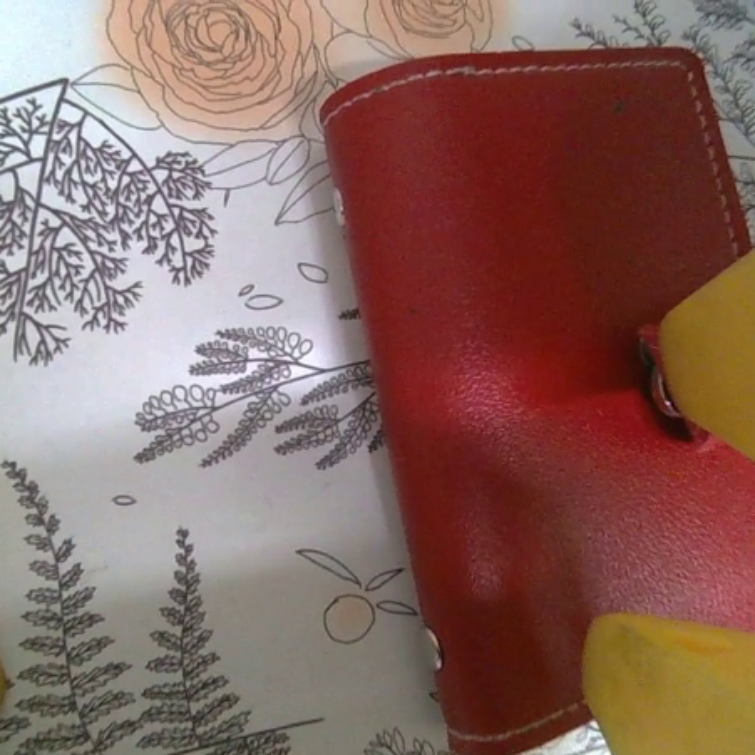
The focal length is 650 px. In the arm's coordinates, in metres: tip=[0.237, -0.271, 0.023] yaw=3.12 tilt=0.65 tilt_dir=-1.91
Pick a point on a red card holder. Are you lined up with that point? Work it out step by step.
Red card holder: at (534, 201)
Spot straight below the gripper: (293, 628)
Offset right in the picture ≈ 0.036 m
Offset up in the picture ≈ 0.067 m
Picture right, in the arm's axes = (cos(yaw), sin(yaw)) = (cos(3.12), sin(3.12)) = (-1.000, 0.022)
Picture up, in the arm's axes = (-sin(yaw), cos(yaw)) = (-0.022, -1.000)
Move = offset right × picture right + offset up × picture up = 0.036 × (-1.000, 0.022) + 0.067 × (-0.022, -1.000) = (-0.037, -0.066) m
Target = tip + move = (0.237, -0.271) + (-0.037, -0.066) = (0.200, -0.337) m
Distance to move = √((-0.037)² + (-0.066)²) = 0.076 m
Lined up (within 0.02 m)? 0.076 ≥ 0.02, so no
